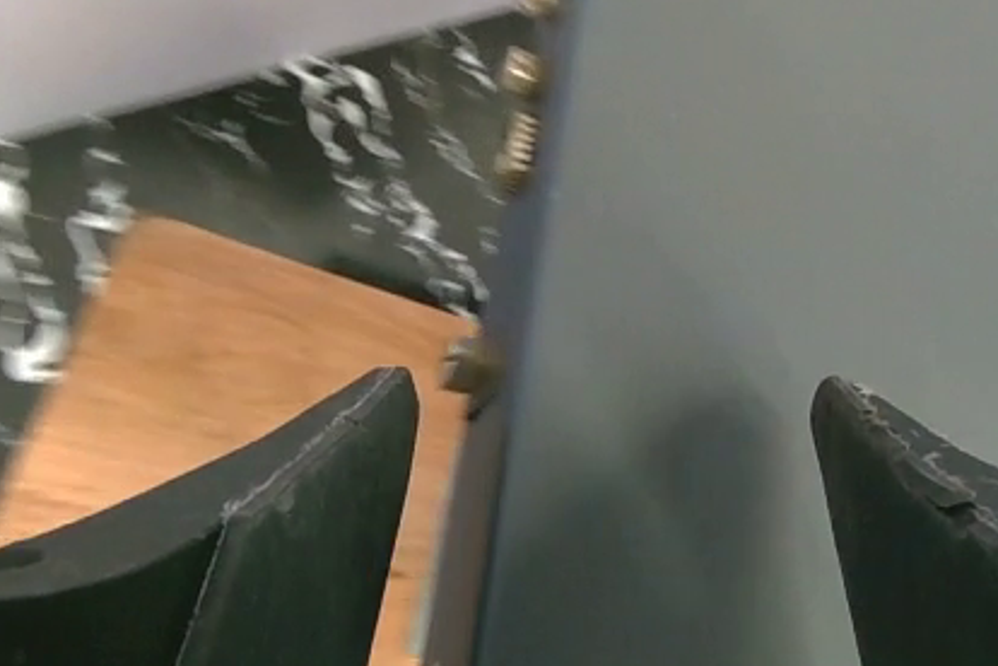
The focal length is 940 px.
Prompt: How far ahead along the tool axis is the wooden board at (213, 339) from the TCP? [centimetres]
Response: Around 16.3 centimetres to go.

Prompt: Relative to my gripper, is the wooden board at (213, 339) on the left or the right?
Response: Easy: left.

